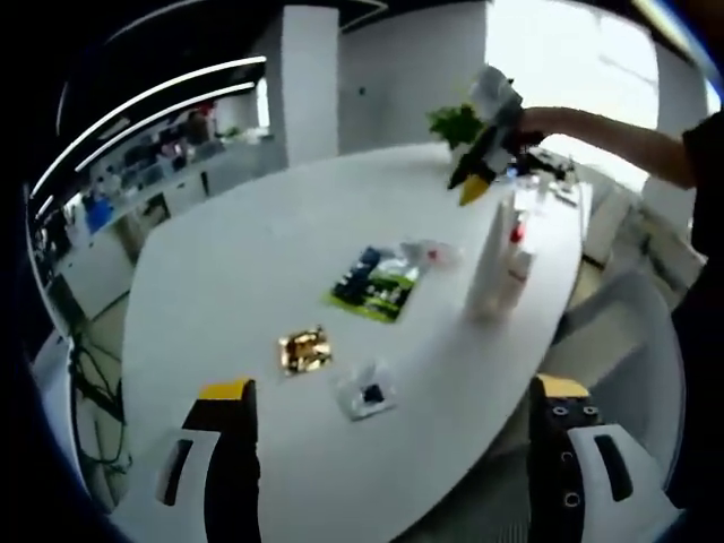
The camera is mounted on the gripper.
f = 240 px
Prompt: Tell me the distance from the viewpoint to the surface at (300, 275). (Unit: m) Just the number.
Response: 0.401

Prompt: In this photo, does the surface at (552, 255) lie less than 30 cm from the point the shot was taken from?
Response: No

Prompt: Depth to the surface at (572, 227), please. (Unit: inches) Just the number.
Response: 23.0

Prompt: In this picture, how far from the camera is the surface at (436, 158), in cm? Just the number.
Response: 110.9

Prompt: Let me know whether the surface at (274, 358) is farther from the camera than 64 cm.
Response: No

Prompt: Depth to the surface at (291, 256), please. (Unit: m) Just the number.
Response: 0.446

